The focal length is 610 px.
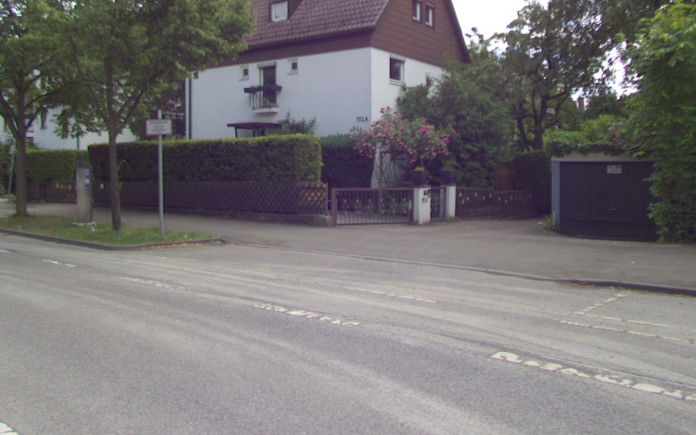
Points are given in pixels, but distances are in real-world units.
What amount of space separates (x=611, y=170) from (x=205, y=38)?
1088 centimetres

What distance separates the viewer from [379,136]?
1891cm

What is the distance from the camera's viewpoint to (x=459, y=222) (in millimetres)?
18418

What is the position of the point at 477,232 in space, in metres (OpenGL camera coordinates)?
(3.06, -0.33, -14.47)

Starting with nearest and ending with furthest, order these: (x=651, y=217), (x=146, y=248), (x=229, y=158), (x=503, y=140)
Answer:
(x=146, y=248), (x=651, y=217), (x=229, y=158), (x=503, y=140)

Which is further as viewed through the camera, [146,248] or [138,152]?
[138,152]

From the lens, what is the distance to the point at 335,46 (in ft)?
73.1

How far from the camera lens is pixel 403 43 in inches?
920

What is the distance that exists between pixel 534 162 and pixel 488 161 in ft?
12.7

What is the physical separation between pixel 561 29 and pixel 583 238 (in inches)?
678

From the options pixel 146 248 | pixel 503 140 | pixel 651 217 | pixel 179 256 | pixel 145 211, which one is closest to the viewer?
pixel 179 256

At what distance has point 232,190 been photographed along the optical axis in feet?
58.0

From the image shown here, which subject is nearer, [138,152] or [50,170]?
[138,152]

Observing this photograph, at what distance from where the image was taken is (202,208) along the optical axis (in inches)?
737

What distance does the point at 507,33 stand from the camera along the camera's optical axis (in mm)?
27365

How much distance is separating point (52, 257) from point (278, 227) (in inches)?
216

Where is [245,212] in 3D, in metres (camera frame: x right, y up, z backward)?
(-2.89, 0.16, -17.20)

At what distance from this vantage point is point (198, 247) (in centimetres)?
1286

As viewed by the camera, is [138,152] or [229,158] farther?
[138,152]

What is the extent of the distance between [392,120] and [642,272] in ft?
40.2

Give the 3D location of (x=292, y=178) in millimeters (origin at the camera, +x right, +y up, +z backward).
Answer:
(-1458, 1001, -15909)

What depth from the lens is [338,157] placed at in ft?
65.5

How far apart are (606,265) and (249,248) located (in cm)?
673
